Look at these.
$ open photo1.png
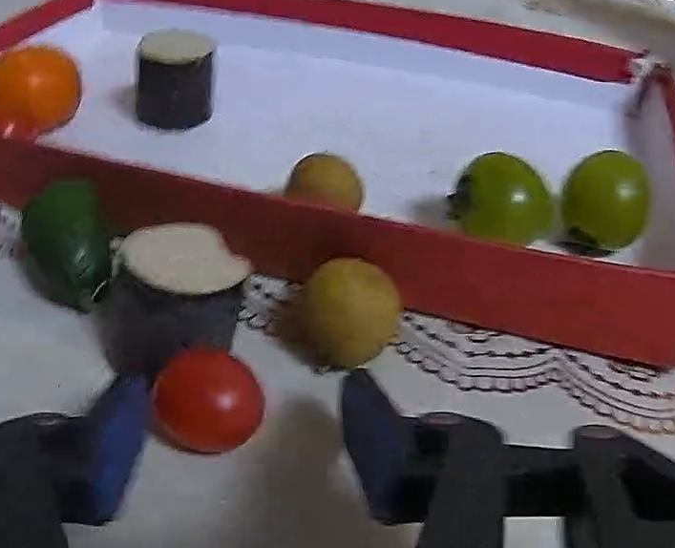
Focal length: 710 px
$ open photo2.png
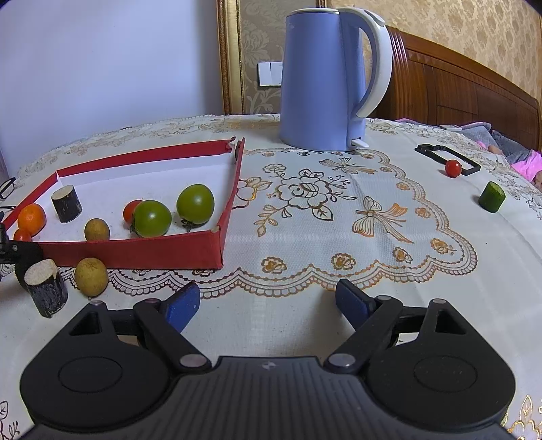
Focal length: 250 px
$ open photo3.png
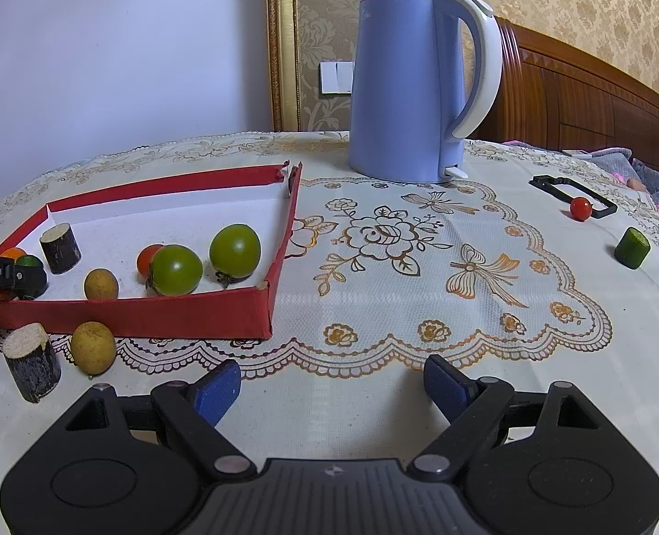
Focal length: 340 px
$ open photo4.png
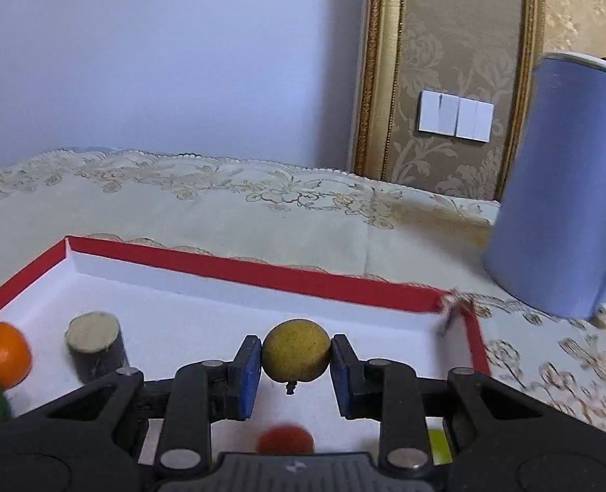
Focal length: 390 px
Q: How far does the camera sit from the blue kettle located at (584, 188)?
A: 9.9in.
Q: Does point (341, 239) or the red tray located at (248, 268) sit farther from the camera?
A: Point (341, 239).
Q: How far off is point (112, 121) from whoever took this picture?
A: 34.0in.
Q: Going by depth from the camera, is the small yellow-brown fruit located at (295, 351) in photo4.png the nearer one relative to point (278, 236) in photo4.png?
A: Yes.
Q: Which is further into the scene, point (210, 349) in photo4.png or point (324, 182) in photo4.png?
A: Point (324, 182) in photo4.png.
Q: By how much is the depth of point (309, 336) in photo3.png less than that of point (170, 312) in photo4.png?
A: 3.1in.
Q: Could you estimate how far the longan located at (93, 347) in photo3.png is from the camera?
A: 5.7in.
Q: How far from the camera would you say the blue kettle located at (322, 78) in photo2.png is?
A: 12.1in.
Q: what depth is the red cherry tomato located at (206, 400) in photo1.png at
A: 6.2in.
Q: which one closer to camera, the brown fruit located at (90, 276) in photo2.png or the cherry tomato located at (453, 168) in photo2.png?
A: The brown fruit.
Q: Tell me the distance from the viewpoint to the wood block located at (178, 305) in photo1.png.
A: 6.7in.
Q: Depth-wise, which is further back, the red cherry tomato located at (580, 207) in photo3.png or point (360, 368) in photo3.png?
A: The red cherry tomato located at (580, 207) in photo3.png.
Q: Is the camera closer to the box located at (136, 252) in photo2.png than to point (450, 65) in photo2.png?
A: Yes.
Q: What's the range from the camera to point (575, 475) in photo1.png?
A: 3.4in.
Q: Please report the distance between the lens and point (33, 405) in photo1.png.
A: 6.8in.
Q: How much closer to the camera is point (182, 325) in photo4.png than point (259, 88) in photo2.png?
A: 21.4in.
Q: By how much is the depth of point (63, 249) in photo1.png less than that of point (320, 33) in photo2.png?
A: 3.0in.
